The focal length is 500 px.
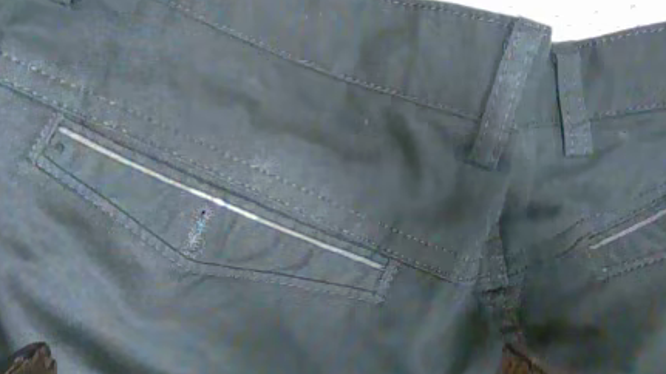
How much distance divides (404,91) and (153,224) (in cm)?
11.7

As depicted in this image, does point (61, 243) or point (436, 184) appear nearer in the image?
point (61, 243)

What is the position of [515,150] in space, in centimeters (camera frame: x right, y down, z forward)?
(8.2, -1.6, 23.6)

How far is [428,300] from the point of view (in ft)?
0.74

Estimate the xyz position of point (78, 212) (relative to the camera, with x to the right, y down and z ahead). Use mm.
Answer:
(-95, 9, 177)

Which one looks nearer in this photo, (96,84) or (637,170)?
(96,84)

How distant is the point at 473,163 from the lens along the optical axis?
0.23 meters

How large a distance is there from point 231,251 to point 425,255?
85 millimetres

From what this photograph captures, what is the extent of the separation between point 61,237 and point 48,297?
23 millimetres

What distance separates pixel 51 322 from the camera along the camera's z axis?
0.18 meters

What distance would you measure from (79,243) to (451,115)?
16.2 cm

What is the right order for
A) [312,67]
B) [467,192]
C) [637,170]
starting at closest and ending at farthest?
[312,67] < [467,192] < [637,170]

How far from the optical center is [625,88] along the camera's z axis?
254mm

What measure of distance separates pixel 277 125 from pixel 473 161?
0.296ft

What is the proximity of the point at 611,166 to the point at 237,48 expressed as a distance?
0.609 ft

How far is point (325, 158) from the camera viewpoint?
0.21 metres

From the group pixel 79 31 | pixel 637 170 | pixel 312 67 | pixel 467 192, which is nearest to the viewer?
pixel 79 31

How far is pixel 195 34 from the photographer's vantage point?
188 mm

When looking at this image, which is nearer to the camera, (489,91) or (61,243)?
(61,243)

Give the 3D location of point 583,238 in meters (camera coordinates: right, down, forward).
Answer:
(0.118, 0.025, 0.250)

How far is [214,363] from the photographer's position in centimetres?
19.7

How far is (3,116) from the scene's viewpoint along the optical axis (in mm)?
168

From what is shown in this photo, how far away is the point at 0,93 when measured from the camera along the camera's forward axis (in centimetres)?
16.7
